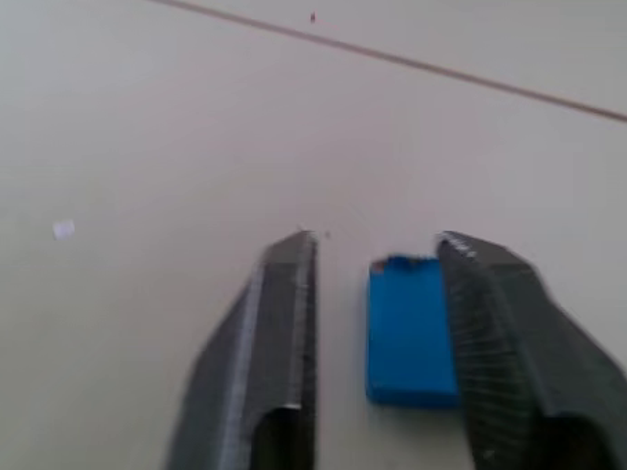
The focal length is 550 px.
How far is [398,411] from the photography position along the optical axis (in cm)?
9.9

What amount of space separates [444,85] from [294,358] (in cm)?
11.8

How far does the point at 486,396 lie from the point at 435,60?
0.122 meters

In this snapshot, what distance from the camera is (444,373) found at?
0.098 meters

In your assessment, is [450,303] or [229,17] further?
[229,17]

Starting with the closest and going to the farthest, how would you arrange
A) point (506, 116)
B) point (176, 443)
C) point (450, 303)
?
1. point (176, 443)
2. point (450, 303)
3. point (506, 116)

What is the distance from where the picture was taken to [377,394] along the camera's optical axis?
0.096 m

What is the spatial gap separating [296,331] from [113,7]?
15.8 centimetres

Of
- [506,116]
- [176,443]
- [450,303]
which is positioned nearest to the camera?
[176,443]

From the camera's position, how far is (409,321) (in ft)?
0.343

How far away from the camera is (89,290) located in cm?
11.6

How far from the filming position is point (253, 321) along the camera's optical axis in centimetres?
7.1

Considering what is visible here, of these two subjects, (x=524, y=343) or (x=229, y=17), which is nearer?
(x=524, y=343)

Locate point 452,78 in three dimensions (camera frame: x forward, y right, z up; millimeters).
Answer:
(162, 41, 47)

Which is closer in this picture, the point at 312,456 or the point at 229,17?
the point at 312,456

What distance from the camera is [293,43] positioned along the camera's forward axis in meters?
0.172

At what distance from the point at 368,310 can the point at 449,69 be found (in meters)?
0.091

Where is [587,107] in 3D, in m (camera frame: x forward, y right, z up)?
(0.156, 0.078, 0.036)

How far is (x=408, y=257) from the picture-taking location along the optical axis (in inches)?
4.58

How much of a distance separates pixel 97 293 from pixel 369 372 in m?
0.060

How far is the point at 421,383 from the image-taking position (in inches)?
3.78

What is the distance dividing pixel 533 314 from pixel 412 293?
39mm

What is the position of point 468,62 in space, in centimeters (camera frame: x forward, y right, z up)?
(16.7, 4.7, 5.3)
